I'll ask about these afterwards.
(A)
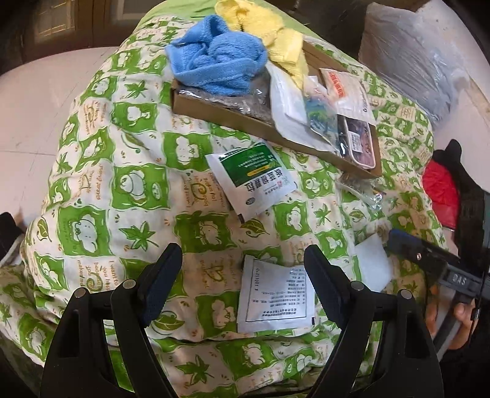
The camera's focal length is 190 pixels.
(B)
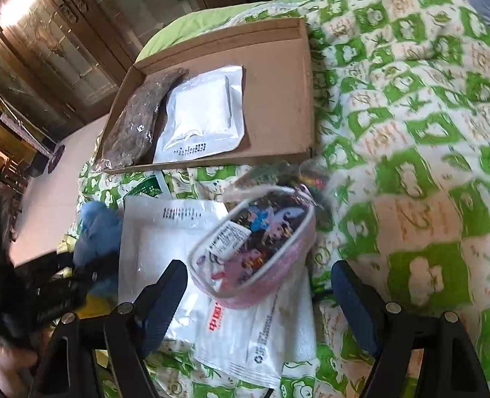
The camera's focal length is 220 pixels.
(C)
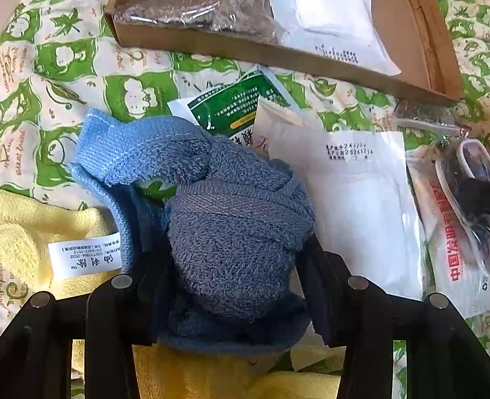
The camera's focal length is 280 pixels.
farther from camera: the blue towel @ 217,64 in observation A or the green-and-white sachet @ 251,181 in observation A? The green-and-white sachet.
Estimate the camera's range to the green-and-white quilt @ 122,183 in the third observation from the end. 11.2 cm.
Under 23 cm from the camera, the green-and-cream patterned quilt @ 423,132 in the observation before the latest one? Yes.
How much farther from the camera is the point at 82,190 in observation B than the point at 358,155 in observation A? 7.0 cm.
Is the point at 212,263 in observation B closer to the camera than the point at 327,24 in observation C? Yes.
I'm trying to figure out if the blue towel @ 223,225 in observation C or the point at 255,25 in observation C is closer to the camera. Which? The blue towel @ 223,225 in observation C.
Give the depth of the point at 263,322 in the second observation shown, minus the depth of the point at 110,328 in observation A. 5.0 cm.
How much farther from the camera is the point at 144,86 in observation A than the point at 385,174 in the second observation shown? 2.0 cm.
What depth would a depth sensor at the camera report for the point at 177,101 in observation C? 15.6 cm.
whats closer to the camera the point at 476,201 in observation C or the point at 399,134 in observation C The point at 476,201 in observation C.
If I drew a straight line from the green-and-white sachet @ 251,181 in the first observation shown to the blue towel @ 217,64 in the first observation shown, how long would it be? 10.3 cm.
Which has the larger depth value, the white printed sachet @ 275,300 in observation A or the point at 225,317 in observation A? The white printed sachet @ 275,300 in observation A.
